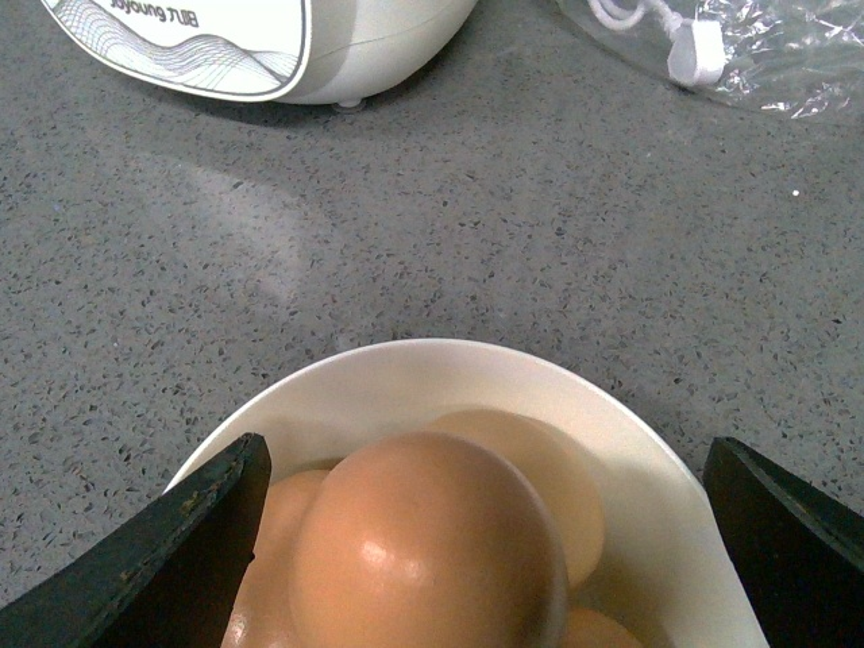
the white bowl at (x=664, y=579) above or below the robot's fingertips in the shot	below
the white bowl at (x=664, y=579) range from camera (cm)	11.2
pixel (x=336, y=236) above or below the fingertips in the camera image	above
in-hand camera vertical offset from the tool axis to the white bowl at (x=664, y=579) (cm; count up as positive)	-3.2
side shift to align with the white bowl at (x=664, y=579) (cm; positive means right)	4.1
